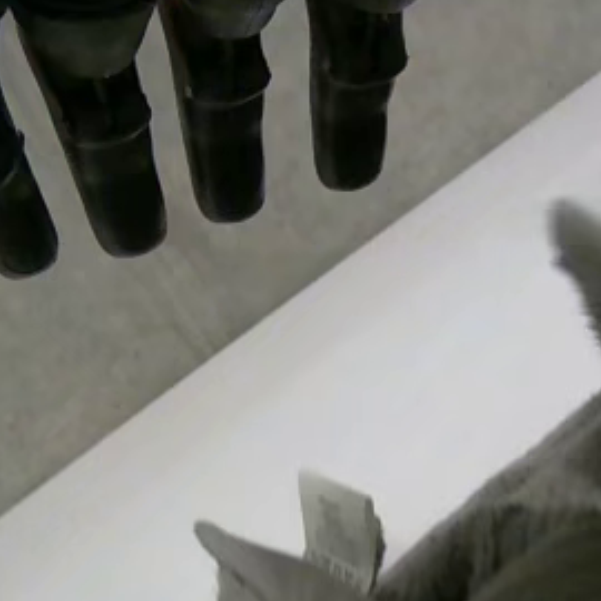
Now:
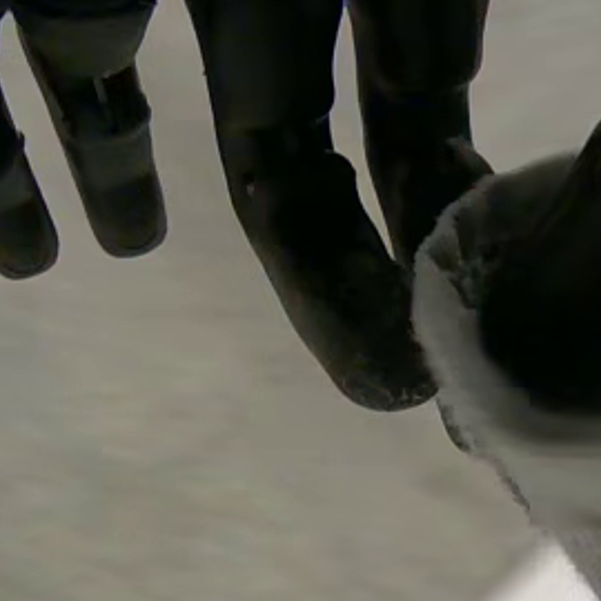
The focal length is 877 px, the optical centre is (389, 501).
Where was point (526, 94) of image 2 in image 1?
out of view
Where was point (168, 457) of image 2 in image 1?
out of view
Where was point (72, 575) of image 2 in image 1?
out of view
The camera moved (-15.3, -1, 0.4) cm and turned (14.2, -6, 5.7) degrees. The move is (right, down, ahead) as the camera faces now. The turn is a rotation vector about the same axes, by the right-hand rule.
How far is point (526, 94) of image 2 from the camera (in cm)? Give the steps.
Same point in image 1: out of view, so can't triangulate
Depth ≈ 74.2 cm
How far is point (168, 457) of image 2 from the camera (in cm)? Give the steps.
Same point in image 1: out of view, so can't triangulate
Depth ≈ 63.1 cm
